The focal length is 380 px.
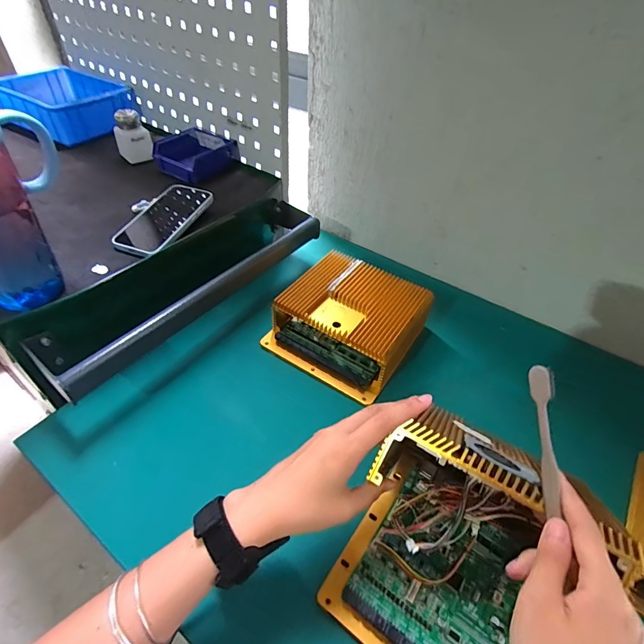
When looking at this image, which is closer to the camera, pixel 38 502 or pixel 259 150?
pixel 259 150

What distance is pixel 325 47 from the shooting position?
571 millimetres

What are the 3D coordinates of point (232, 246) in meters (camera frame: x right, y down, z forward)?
(-0.160, -0.135, 0.685)

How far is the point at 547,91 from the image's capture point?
1.470 feet

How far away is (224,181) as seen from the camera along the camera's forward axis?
67.9 cm

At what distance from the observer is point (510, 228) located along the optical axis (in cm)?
56.7

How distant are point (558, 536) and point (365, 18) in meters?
0.623

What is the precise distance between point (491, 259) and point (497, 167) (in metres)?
0.143

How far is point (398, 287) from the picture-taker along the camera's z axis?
0.564 meters

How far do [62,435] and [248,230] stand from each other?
41.8 cm

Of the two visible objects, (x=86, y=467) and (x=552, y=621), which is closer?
(x=552, y=621)

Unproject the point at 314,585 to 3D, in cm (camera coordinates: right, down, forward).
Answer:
(-0.7, 24.7, 36.3)

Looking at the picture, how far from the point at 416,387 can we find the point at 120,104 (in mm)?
797

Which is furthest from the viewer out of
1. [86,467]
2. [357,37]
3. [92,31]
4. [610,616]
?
[92,31]

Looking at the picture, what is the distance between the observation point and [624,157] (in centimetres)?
45.3

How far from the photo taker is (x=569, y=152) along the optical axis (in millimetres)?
476

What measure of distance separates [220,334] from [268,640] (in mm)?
373

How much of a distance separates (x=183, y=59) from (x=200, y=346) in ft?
1.628

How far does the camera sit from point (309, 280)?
564 millimetres

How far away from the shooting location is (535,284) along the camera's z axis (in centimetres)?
59.1

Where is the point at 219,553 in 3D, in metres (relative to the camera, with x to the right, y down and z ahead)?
(-0.074, 0.167, 0.280)

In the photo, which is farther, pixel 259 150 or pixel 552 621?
pixel 259 150

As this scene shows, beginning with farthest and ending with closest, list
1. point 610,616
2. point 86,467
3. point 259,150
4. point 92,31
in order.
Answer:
point 92,31 → point 259,150 → point 86,467 → point 610,616
